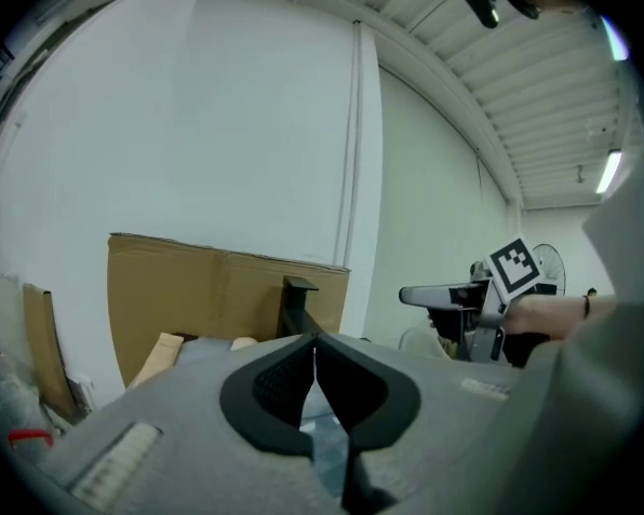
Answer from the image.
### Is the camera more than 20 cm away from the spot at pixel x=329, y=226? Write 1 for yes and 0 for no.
1

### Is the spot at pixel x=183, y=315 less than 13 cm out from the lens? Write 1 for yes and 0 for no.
0

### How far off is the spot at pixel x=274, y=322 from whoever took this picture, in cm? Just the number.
35.5

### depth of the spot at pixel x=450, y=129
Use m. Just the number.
1.135

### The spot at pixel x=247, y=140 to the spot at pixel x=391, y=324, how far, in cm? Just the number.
102.3

